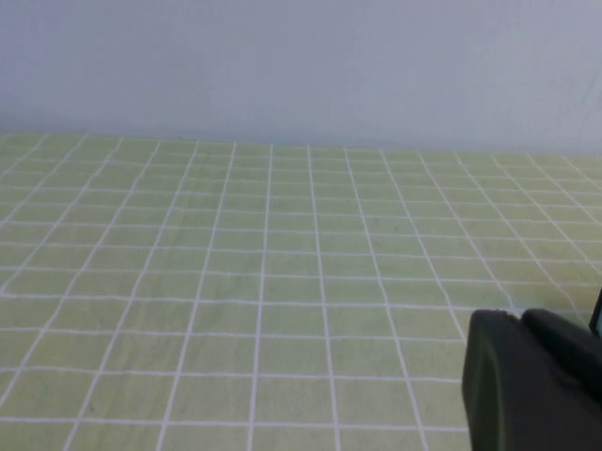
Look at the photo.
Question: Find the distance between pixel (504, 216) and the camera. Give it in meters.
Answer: 0.618

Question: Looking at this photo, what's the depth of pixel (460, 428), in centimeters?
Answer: 34.0

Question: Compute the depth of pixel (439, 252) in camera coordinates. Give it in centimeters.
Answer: 54.1

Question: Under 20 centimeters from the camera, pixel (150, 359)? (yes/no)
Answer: no

